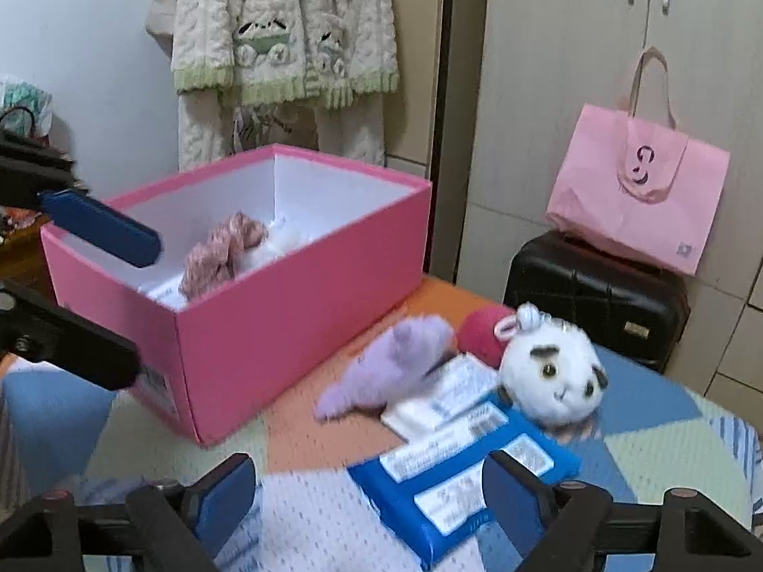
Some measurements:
On which side should I place a label so it sits over the white round plush animal, left or right?
[A] right
[B] left
Answer: [A]
If the box drawn around the purple plush toy is expanded until it covers the white round plush animal too, which vertical edge of the box stays where it was, the right or left one?
[A] left
[B] right
Answer: [A]
